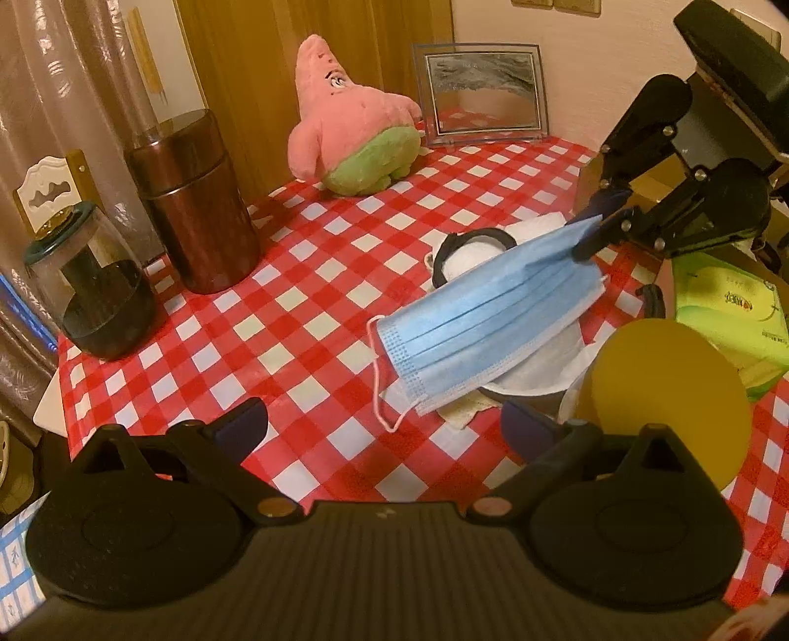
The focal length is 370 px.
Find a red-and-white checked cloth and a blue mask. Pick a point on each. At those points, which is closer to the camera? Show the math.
Red-and-white checked cloth: at (283, 337), depth: about 33.7 cm
Blue mask: at (456, 339), depth: about 23.1 cm
Comparison: 23.1 < 33.7
Closer: blue mask
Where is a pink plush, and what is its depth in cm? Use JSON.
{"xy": [343, 114], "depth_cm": 40.1}
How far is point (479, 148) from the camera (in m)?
0.541
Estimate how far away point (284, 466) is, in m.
0.250
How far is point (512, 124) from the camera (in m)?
0.525
